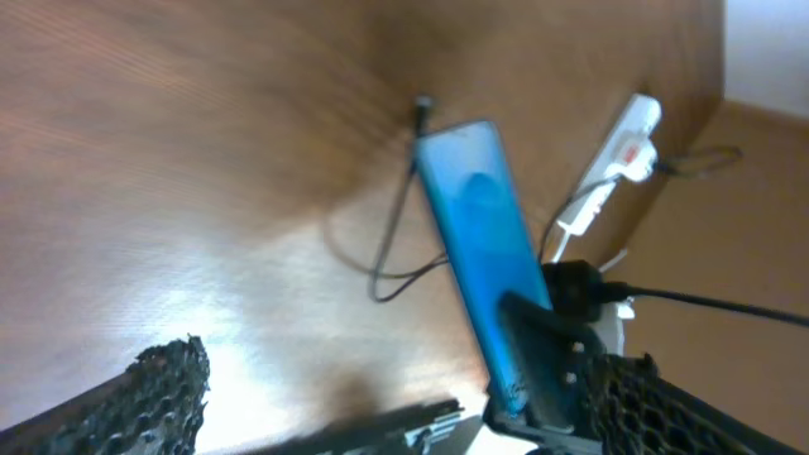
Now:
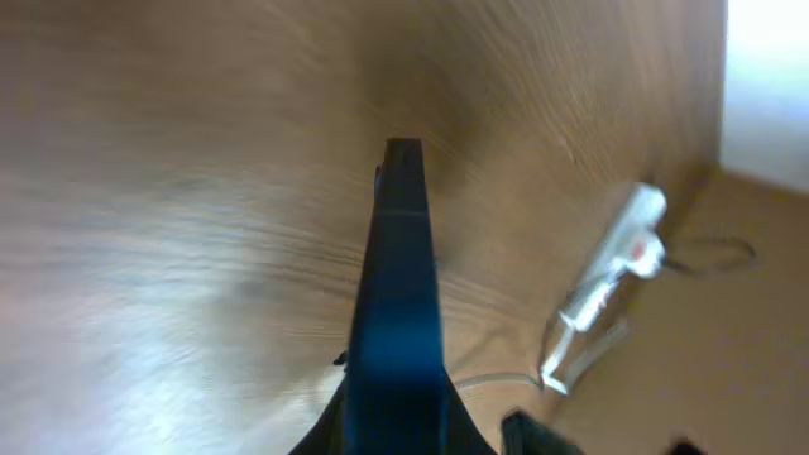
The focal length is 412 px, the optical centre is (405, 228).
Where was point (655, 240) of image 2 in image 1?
[648, 146]
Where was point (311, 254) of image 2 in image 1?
[325, 72]
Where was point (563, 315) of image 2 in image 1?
[560, 222]
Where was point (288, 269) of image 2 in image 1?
[305, 82]
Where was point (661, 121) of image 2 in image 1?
[657, 27]
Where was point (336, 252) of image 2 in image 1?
[346, 76]
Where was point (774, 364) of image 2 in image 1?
[765, 286]
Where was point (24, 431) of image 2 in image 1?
[102, 171]
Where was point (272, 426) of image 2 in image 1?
[291, 246]
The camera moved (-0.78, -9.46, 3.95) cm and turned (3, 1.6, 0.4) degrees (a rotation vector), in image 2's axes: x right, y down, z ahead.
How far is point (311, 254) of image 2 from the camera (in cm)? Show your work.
Match in image 1: (325, 72)
Lens distortion: small
Corrected for the turn = (325, 72) rotated by (-3, -1.6, -0.4) degrees = (314, 96)
Shift in y = 96 − 254 = -158 px
Pixels from centre = 96 − 228 = -132 px
Depth = (focal length × move down − pixels from centre × move ahead) ÷ shift = (412 × (-9.46) − (-132) × 3.95) ÷ (-158) = (-3897.52 − (-521.4)) ÷ (-158) = -3376.12 ÷ (-158) = 21.4 cm
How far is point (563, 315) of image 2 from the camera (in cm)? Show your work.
Match in image 1: (560, 222)
Lens distortion: small
Corrected for the turn = (560, 222) rotated by (-3, -1.6, -0.4) degrees = (547, 243)
Shift in y = 243 − 315 = -72 px
Pixels from centre = 243 − 228 = 15 px
Depth = (focal length × move down − pixels from centre × move ahead) ÷ shift = (412 × (-9.46) − 15 × 3.95) ÷ (-72) = (-3897.52 − 59.25) ÷ (-72) = -3956.77 ÷ (-72) = 55.0 cm
